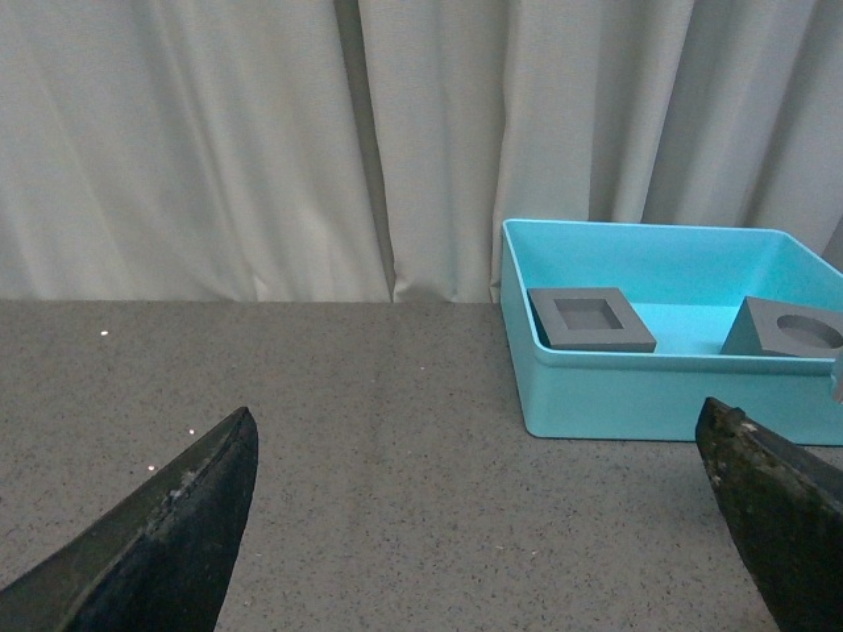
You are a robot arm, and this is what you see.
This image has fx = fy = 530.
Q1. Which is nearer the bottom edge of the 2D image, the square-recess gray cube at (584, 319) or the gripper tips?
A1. The gripper tips.

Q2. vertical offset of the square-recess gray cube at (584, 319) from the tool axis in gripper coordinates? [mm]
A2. 166 millimetres down.

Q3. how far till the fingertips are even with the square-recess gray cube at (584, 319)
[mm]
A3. Around 332 millimetres.

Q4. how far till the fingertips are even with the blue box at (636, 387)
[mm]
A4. Around 247 millimetres.

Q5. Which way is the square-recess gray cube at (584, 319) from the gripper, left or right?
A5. Right.

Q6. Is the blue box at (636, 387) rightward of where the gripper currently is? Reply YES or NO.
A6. YES.

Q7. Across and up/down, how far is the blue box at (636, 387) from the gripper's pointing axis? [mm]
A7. 158 millimetres right; 179 millimetres down.

